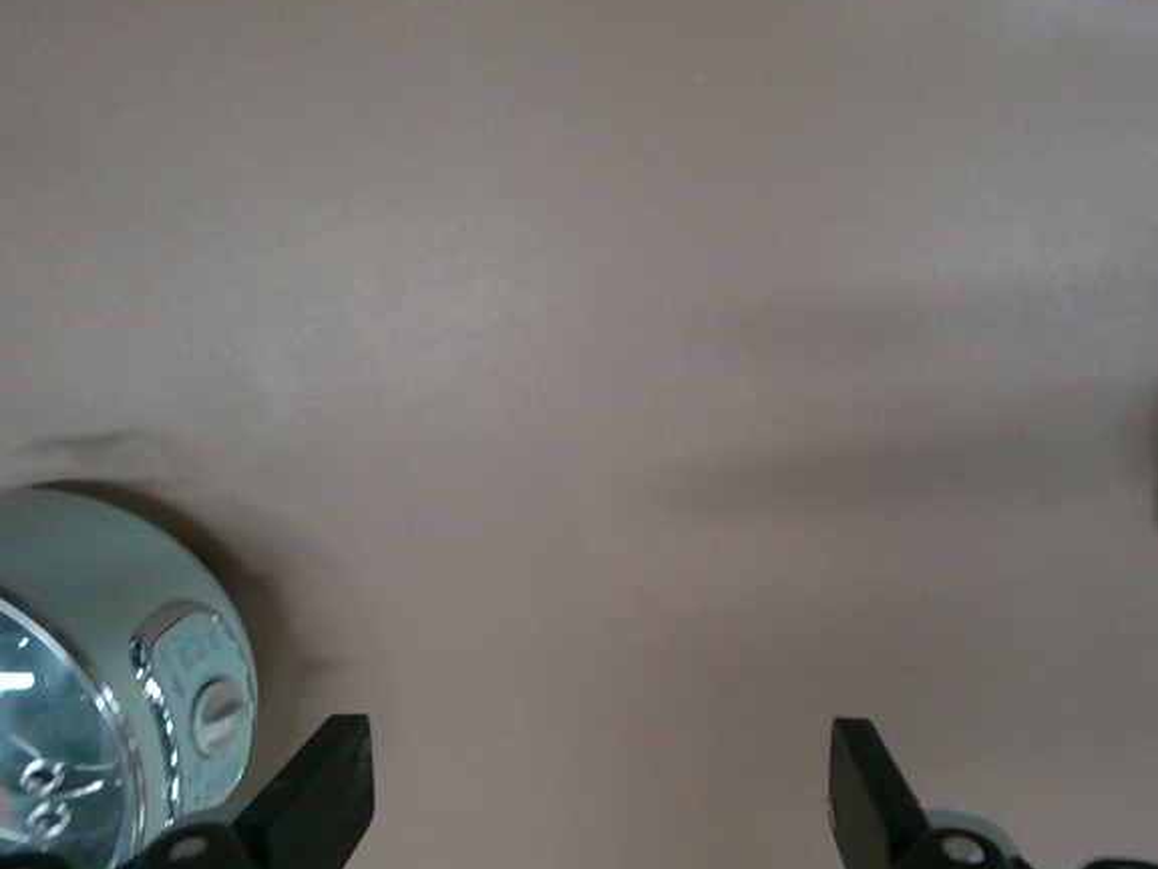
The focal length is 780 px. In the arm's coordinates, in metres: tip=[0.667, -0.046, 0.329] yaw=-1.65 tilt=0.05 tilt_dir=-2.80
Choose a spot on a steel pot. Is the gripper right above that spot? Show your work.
Steel pot: pixel (89, 680)
Where the gripper would land: (622, 494)
Gap right in the image ~ -0.248 m
Gap up in the image ~ -0.059 m
Image right, in the arm's axes = (cos(yaw), sin(yaw)) = (cos(-1.65), sin(-1.65)) = (-0.079, -0.997)
Image up, in the arm's axes = (-sin(yaw), cos(yaw)) = (0.997, -0.079)
Move = gap right * image right + gap up * image up = -0.248 * (-0.079, -0.997) + (-0.059) * (0.997, -0.079) = (-0.039, 0.252) m
New position = tip + move = (0.667, -0.046) + (-0.039, 0.252) = (0.628, 0.206) m
Distance to move = sqrt((-0.039)**2 + 0.252**2) = 0.255 m
Lined up (within 0.02 m)? 0.255 >= 0.02, so no
